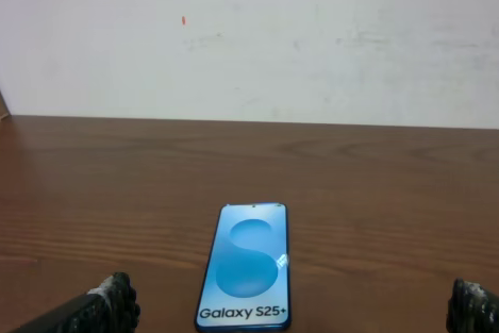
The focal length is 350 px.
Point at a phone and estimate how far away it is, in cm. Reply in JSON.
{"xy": [244, 301], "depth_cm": 28.1}
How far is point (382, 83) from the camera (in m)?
0.57
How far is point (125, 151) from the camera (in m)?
0.52
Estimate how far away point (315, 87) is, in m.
0.58
